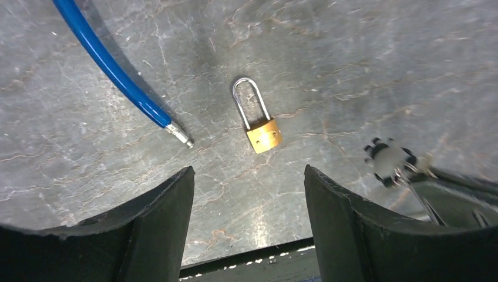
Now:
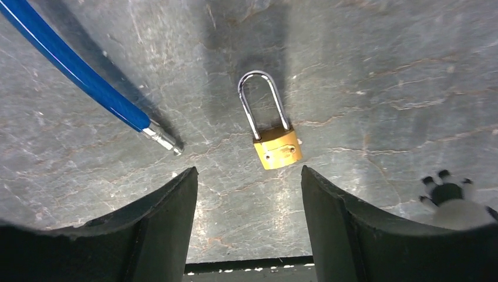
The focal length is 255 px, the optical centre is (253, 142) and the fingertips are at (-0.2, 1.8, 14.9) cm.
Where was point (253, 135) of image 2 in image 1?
[245, 127]
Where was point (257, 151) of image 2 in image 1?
[249, 138]
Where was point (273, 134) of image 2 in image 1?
[259, 124]
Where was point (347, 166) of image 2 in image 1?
[316, 148]
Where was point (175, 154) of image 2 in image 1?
[188, 147]
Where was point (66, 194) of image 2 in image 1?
[92, 197]
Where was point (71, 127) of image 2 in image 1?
[107, 133]
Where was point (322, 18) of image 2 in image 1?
[282, 42]
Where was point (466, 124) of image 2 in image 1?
[387, 108]
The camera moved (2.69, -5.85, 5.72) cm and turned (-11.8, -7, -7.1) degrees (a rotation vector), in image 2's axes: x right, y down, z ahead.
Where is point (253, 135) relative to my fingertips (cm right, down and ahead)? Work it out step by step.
In image 1: (245, 127)
Lens distortion: small
Corrected for the turn = (245, 127) rotated by (11.8, 7, 7.1) degrees = (282, 74)
Disparity in y = 74 − 135 = -61 px
Pixels from centre = 74 − 142 = -68 px
Depth = (focal length × move down − pixels from centre × move ahead) ÷ disparity = (255 × (-5.85) − (-68) × 5.72) ÷ (-61) = (-1491.75 − (-388.96)) ÷ (-61) = -1102.79 ÷ (-61) = 18.1 cm
Right of the camera = (x − centre x) × depth ÷ focal length = (253 − 253) × 18.1 ÷ 255 = 0.0 cm
Down from the camera = (y − centre y) × depth ÷ focal length = (135 − 142) × 18.1 ÷ 255 = -0.5 cm
Offset = (right, down, depth) − fingertips = (0.0, -0.5, 18.1) − (-0.2, 1.8, 14.9) = (0.2, -2.3, 3.2) cm
Would closing now pinch that exact spot? no
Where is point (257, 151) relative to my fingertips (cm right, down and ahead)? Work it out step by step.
In image 1: (249, 138)
Lens distortion: small
Corrected for the turn = (249, 138) rotated by (11.8, 7, 7.1) degrees = (284, 86)
Disparity in y = 86 − 151 = -65 px
Pixels from centre = 86 − 142 = -56 px
Depth = (focal length × move down − pixels from centre × move ahead) ÷ disparity = (255 × (-5.85) − (-56) × 5.72) ÷ (-65) = (-1491.75 − (-320.32)) ÷ (-65) = -1171.43 ÷ (-65) = 18.0 cm
Right of the camera = (x − centre x) × depth ÷ focal length = (257 − 253) × 18.0 ÷ 255 = 0.3 cm
Down from the camera = (y − centre y) × depth ÷ focal length = (151 − 142) × 18.0 ÷ 255 = 0.6 cm
Offset = (right, down, depth) − fingertips = (0.3, 0.6, 18.0) − (-0.2, 1.8, 14.9) = (0.5, -1.2, 3.1) cm
Would closing now pinch that exact spot? no
